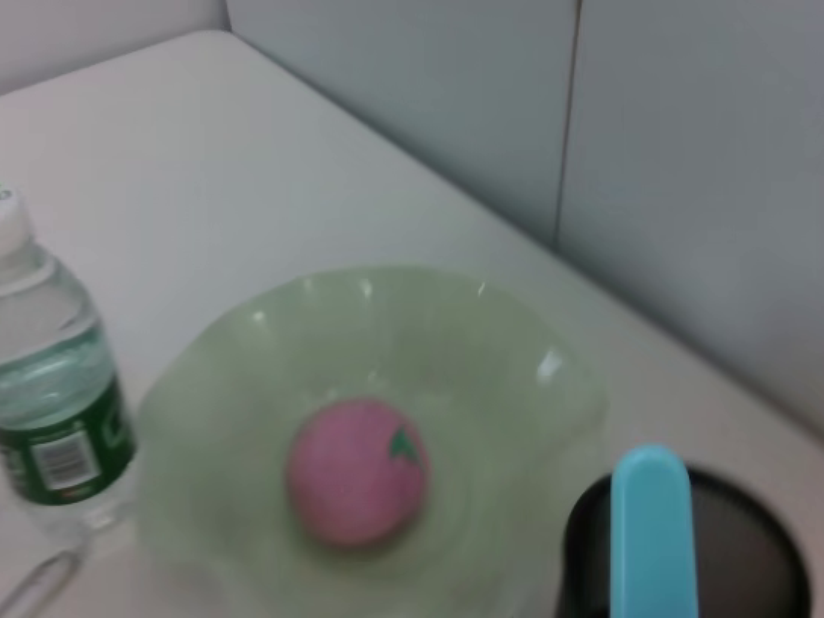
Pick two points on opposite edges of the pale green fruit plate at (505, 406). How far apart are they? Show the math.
Actual span ~ 20.9 cm
Edge pixels: (141, 442), (599, 442)
Apparent span = 599 - 141 = 458 px
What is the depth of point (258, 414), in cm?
47.1
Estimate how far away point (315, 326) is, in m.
0.491
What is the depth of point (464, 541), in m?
0.430
